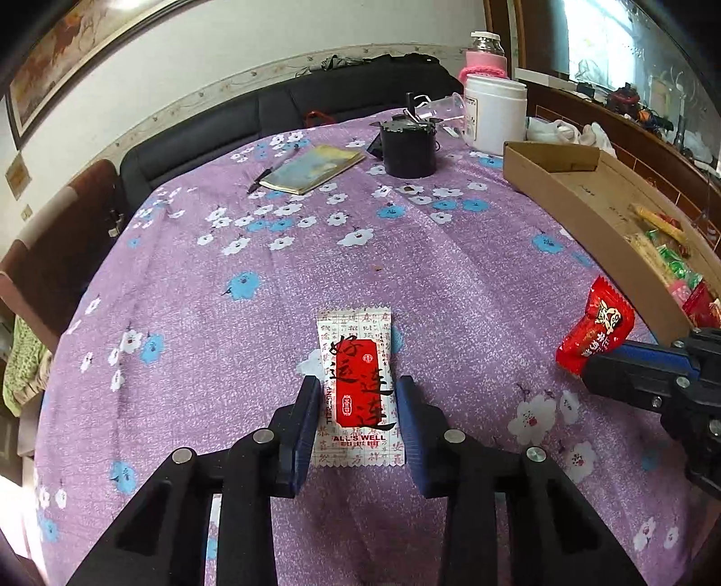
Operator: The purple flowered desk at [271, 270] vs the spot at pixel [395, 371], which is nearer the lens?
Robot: the spot at pixel [395, 371]
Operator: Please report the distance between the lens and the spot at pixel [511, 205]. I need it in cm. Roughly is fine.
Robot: 20 centimeters
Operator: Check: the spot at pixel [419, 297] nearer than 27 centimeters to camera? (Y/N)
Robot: Y
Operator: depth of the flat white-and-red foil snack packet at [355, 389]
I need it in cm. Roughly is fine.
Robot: 12 centimeters
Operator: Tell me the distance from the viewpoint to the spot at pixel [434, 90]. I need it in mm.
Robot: 1027 millimeters
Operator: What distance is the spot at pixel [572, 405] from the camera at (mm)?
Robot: 102 millimeters
